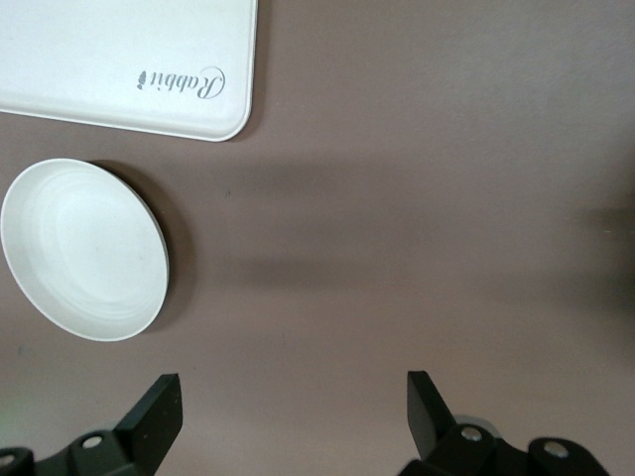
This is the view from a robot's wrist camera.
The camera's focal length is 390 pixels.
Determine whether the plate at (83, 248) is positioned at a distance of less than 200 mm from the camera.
no
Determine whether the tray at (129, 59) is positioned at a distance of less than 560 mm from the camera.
yes
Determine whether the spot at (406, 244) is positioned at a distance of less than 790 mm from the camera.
yes
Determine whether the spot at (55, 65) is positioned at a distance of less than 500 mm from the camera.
yes
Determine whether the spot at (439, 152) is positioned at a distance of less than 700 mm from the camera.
yes
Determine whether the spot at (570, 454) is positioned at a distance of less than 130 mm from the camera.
yes
